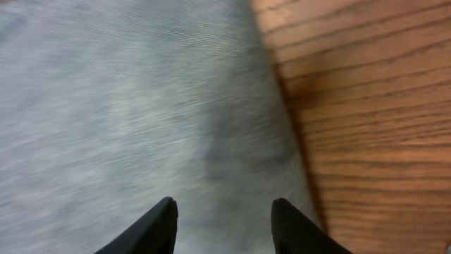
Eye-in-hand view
[request] After going 5 cm forward, am I still short of the denim? Answer yes or no.
[reply] Yes.
[request] How far sideways must you move the gripper to be aligned with the denim?
[reply] Close to 5.4 cm to the left.
[request] In the gripper's camera frame: up or down to point at the denim?
[reply] Go up to aim at the denim.
